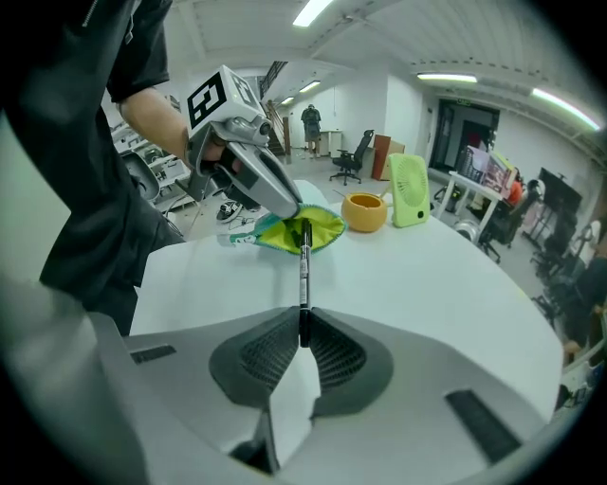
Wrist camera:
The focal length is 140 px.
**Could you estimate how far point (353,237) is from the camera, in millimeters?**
275 millimeters.

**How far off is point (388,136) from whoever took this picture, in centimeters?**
219.9 centimeters.

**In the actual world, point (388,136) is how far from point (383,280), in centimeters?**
324.7 centimeters.

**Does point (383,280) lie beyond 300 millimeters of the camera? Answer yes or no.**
No.

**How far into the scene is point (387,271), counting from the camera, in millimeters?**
207 millimeters.

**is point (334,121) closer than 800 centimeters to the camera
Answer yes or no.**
Yes.

